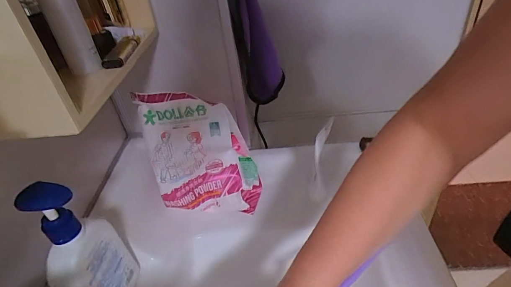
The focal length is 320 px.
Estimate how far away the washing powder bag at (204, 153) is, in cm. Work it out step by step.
Endpoints: (131, 93), (254, 211)
True size ≈ 25.6 cm
Size in the image = √((254 - 131)² + (211 - 93)²) = 170 px
Distance = focal length · true size / size in the image = 320 · 25.6 / 170 = 48.2 cm
